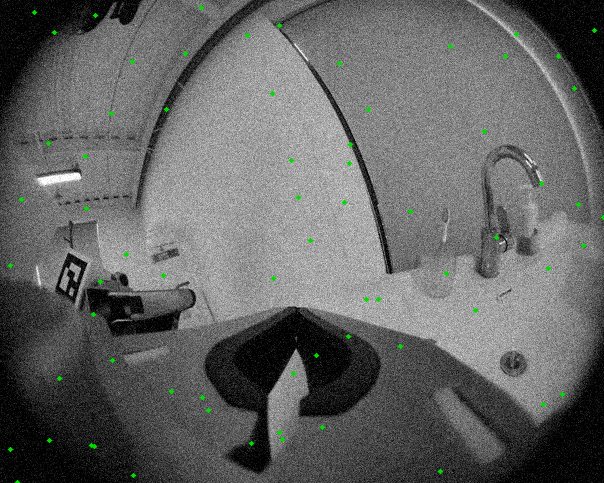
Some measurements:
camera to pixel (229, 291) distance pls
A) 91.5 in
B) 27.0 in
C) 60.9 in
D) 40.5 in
B
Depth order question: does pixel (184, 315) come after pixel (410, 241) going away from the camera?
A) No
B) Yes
B
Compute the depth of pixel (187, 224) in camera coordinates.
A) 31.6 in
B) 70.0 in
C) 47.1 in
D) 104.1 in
A
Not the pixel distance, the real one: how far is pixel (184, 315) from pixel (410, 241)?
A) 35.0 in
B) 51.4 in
B
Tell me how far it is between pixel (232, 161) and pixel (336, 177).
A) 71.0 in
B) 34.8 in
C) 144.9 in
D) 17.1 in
D
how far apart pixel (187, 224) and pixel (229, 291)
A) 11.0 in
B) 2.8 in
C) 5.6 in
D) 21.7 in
D
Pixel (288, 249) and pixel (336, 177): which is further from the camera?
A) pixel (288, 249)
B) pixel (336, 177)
A
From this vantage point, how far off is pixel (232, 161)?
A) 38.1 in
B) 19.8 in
B
